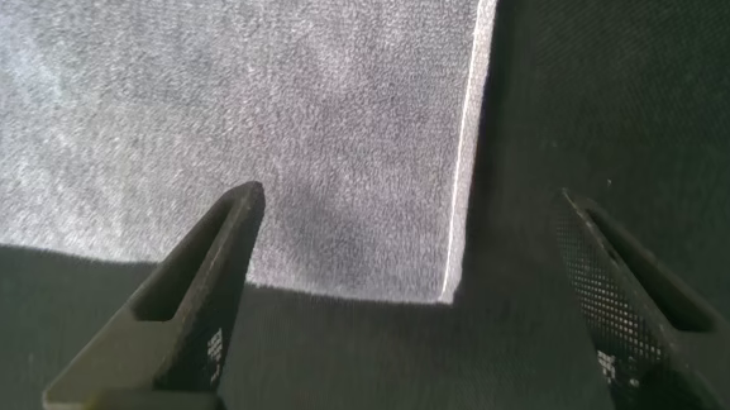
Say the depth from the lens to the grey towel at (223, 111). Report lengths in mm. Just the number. 159
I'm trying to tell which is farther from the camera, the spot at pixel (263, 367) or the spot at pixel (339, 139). spot at pixel (263, 367)
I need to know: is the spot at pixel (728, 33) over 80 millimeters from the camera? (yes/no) Yes.
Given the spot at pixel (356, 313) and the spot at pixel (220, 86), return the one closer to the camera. spot at pixel (220, 86)
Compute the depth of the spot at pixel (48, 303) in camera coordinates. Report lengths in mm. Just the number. 188
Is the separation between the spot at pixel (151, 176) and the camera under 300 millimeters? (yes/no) Yes.
